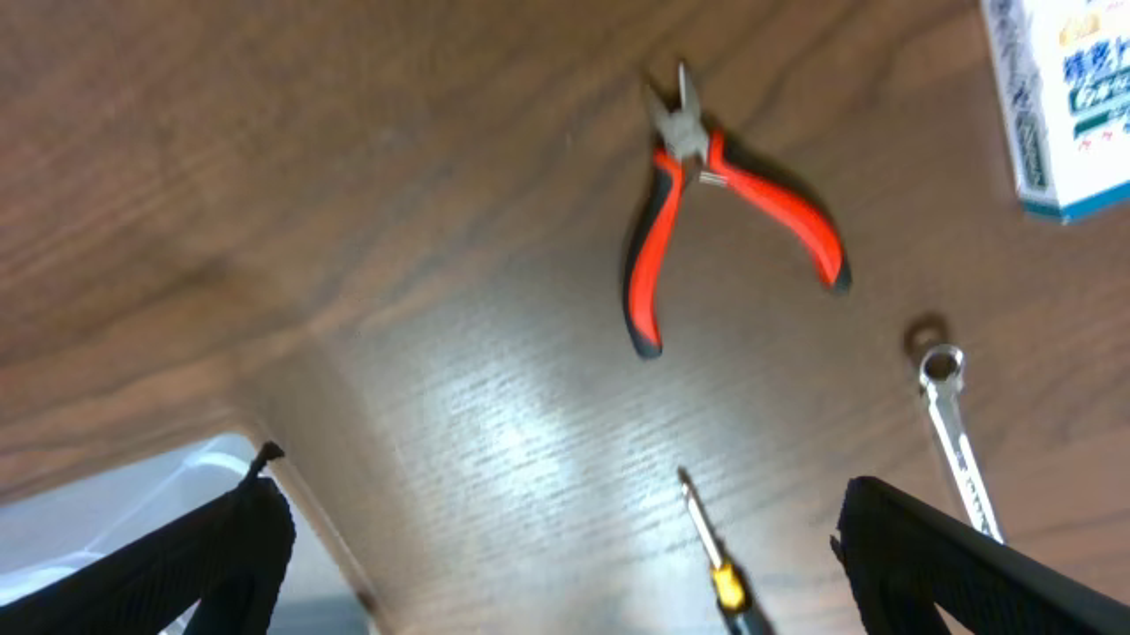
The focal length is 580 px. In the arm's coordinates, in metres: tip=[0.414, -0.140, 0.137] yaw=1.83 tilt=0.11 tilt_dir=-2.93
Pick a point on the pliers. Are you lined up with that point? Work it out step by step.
Pliers: pixel (696, 141)
Spot straight below the gripper: (560, 287)
Error right in the image ≈ 0.047 m
Error up in the image ≈ 0.058 m
Image right, in the arm's axes = (cos(yaw), sin(yaw)) = (cos(1.83), sin(1.83)) = (-0.256, 0.967)
Image up, in the arm's axes = (-sin(yaw), cos(yaw)) = (-0.967, -0.256)
Move = error right × image right + error up × image up = 0.047 × (-0.256, 0.967) + 0.058 × (-0.967, -0.256) = (-0.068, 0.031) m
Goal = tip + move = (0.414, -0.140) + (-0.068, 0.031) = (0.346, -0.109) m
Distance to move = √((-0.068)² + 0.031²) = 0.075 m
Lined up (within 0.02 m)? 0.075 ≥ 0.02, so no
